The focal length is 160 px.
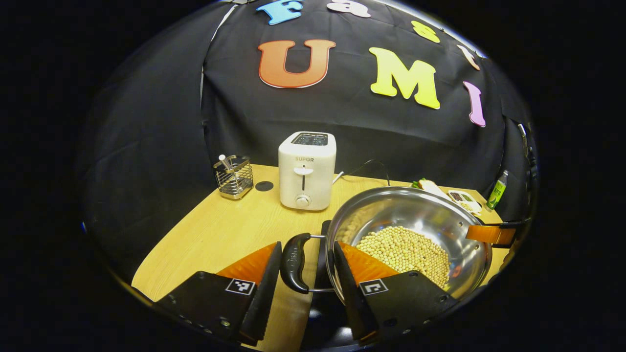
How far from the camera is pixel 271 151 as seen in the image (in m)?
0.61

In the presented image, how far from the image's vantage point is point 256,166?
0.56 m

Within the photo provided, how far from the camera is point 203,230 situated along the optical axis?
0.810 ft

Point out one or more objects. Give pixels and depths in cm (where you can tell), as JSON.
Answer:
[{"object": "steel pot", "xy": [415, 215], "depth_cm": 23.6}, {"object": "wire utensil holder", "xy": [234, 176]}, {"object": "white toaster", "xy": [306, 168], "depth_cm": 29.8}]

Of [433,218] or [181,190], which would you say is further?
[181,190]

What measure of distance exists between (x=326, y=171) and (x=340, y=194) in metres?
0.15

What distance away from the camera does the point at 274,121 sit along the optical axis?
551 mm

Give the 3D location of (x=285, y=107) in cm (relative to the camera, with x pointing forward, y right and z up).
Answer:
(52.8, -9.8, 30.0)

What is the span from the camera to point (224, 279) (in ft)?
0.21

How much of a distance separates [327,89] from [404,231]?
56.4 centimetres

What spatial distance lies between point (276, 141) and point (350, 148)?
292 millimetres

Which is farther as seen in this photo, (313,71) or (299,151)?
(313,71)

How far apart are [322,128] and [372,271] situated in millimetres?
559

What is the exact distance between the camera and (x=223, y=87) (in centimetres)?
46.5

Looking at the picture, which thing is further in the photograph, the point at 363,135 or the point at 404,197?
the point at 363,135

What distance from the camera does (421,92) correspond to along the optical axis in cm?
44.1

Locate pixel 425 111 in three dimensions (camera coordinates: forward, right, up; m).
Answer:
(0.473, 0.482, 0.322)

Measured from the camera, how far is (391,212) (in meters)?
0.24
